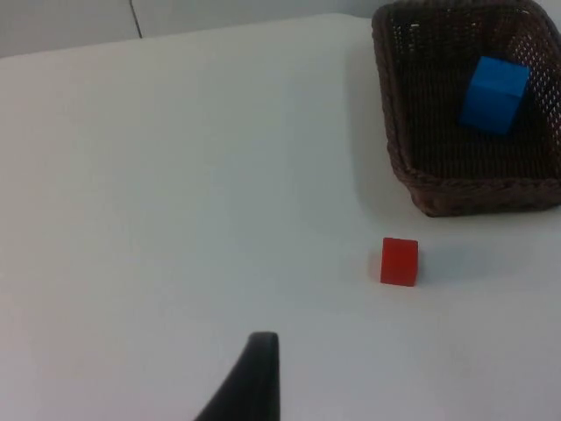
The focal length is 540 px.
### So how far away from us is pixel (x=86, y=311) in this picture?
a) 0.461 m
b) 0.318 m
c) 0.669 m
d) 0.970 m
a)

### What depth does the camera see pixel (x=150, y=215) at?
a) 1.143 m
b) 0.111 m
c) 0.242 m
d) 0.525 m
d)

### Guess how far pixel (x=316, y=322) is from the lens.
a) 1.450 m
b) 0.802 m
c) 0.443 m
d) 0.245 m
c)

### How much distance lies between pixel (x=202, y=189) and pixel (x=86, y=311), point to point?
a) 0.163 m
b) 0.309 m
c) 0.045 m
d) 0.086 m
a)

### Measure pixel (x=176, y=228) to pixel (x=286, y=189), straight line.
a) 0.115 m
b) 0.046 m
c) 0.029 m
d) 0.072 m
a)

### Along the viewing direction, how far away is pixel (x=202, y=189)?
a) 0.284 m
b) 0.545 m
b)

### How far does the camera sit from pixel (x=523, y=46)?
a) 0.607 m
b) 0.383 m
a)

